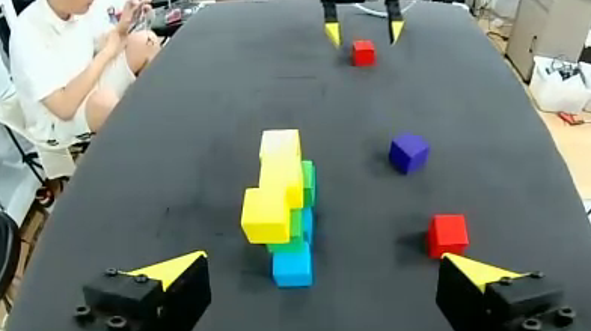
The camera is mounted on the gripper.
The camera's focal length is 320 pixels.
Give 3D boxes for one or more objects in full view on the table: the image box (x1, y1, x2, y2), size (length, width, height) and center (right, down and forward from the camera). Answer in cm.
- purple cube: [389, 134, 430, 175], [3.3, 3.2, 3.0], [12.4, -0.9, 33.6] cm

